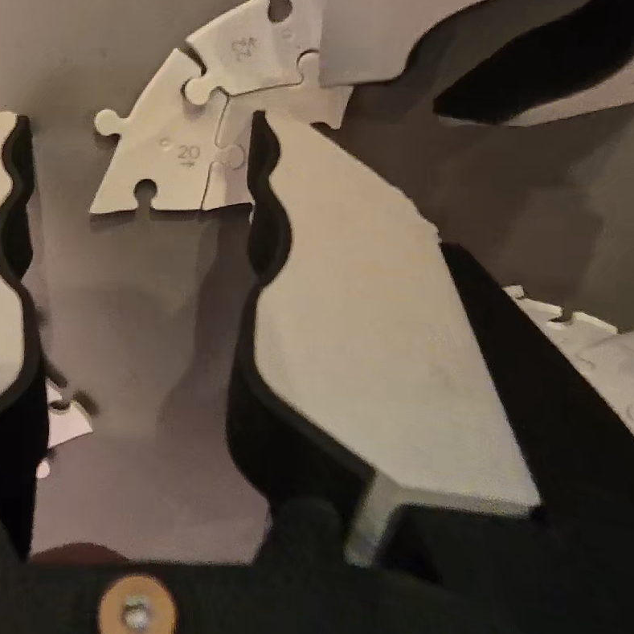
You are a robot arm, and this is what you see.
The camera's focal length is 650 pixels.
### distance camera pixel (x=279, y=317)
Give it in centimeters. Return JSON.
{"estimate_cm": 8.3}

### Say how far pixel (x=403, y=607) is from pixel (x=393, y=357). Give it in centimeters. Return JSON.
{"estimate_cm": 2.9}

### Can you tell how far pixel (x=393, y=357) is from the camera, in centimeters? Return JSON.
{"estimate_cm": 8.2}

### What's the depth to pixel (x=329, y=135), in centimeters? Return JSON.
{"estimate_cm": 15.0}

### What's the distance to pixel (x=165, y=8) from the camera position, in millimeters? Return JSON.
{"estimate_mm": 122}

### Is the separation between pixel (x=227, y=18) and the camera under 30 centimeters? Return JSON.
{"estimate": true}

